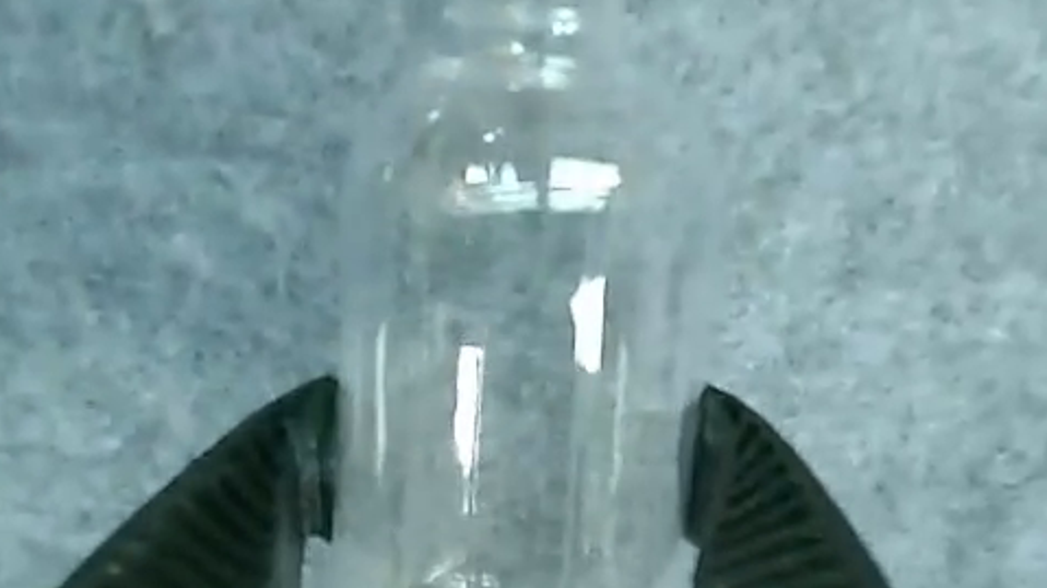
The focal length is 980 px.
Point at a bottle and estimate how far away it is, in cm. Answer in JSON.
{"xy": [527, 254], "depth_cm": 12.3}
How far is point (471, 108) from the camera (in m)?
0.121
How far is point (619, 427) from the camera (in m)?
0.130
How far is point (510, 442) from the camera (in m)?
0.130
